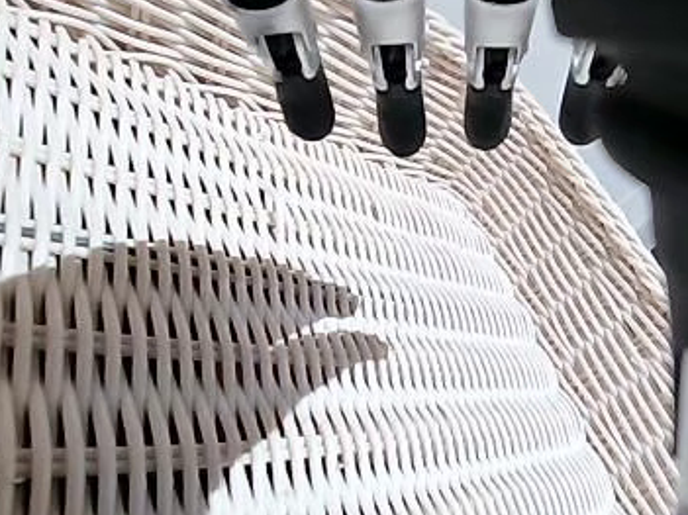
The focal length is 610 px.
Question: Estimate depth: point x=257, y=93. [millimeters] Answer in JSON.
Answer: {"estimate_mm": 253}

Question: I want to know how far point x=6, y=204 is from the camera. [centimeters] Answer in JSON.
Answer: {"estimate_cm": 15.5}

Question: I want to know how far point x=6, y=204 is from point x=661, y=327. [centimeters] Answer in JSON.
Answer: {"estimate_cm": 25.4}

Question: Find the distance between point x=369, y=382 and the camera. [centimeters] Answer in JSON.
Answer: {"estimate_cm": 19.4}

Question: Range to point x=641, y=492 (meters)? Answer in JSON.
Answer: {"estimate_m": 0.245}

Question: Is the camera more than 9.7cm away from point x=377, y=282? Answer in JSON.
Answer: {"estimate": true}

